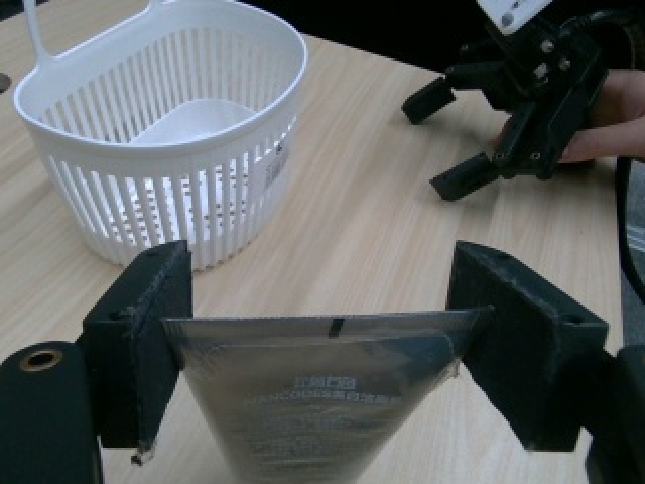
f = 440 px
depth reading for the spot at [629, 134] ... 30 centimetres
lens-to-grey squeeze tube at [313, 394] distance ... 8 centimetres
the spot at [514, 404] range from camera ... 8 centimetres
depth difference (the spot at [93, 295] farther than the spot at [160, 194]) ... 4 centimetres
